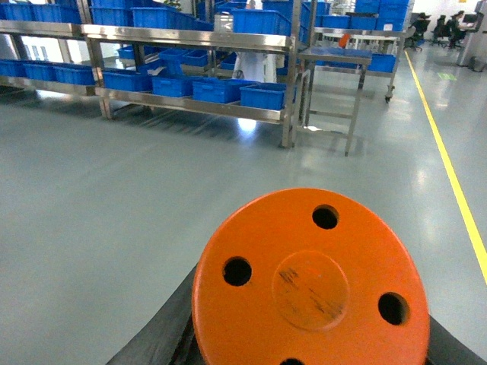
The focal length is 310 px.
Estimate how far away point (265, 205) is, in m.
0.079
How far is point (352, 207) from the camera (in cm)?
7.8
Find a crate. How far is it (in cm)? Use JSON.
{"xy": [257, 22], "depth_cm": 217.6}
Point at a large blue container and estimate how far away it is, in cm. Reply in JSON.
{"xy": [51, 13], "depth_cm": 273.0}
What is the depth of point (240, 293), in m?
0.077
